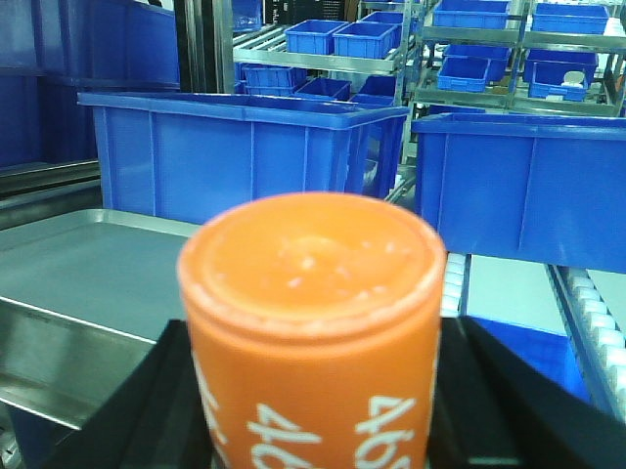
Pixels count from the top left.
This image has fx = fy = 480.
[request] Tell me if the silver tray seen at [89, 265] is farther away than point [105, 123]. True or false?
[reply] False.
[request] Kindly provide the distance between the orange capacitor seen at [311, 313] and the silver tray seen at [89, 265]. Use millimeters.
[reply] That's roughly 481mm.
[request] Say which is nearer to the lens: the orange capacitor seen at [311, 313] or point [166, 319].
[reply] The orange capacitor seen at [311, 313].
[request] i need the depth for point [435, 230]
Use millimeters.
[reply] I'd say 651mm.
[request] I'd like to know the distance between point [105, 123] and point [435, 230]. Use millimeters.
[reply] Roughly 452mm.
